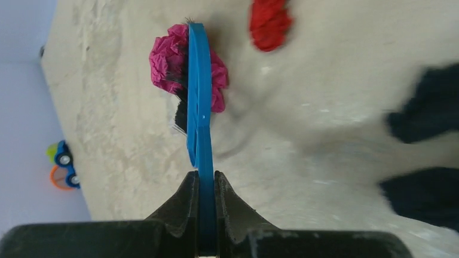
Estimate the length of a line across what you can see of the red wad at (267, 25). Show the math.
True span ≈ 2.5 cm
Opposite edges: (249, 25), (291, 25)
Span in pixels = 291 − 249 = 42 px
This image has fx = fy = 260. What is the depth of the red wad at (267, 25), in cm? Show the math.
Depth = focal length × true span ÷ span in pixels = 260 × 2.5 ÷ 42 = 15.5 cm
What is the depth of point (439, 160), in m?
0.118
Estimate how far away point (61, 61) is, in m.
0.437
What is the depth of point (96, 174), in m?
0.424
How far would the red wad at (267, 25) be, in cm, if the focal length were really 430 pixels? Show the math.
Depth = focal length × true span ÷ span in pixels = 430 × 2.5 ÷ 42 = 25.6 cm
